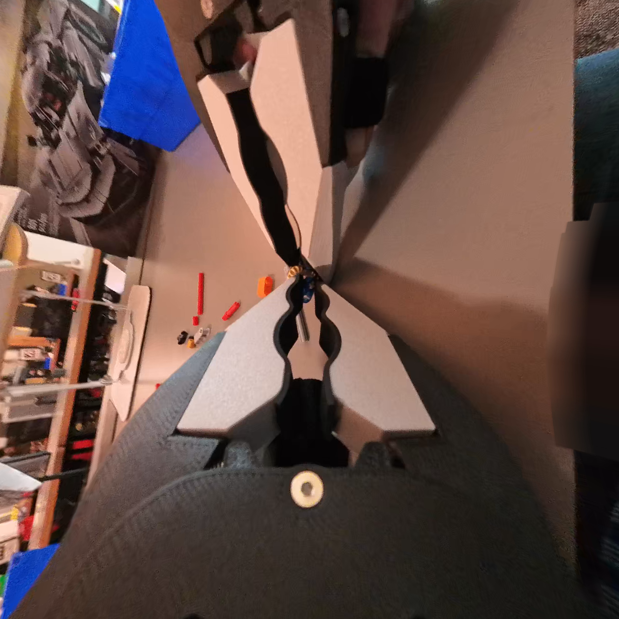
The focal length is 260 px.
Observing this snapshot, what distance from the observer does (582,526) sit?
7.3 centimetres

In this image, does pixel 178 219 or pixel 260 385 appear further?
pixel 178 219

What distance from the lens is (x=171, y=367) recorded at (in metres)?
0.32

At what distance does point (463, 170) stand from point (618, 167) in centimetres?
4.5

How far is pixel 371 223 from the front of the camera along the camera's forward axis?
0.454 ft

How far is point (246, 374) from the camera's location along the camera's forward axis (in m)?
0.08

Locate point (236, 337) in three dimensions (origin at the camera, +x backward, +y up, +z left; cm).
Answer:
(-9.3, -1.0, 2.6)

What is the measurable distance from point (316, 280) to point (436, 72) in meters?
0.12

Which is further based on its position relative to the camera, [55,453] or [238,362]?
[55,453]

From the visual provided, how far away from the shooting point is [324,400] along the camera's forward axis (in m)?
0.08

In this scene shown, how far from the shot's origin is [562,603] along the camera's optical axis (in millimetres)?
40

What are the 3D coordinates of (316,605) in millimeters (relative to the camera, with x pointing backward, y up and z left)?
(-37, -42, -1)

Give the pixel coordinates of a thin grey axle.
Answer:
(302, 326)

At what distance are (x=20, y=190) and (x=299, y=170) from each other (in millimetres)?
483

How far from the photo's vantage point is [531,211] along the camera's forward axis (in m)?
0.09

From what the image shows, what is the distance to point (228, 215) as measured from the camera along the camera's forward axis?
26.5cm

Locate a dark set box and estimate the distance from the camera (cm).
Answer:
[67, 134], 44.7 cm

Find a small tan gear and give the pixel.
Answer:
(294,271)

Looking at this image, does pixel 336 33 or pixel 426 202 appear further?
pixel 426 202

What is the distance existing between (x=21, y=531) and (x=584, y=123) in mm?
4367
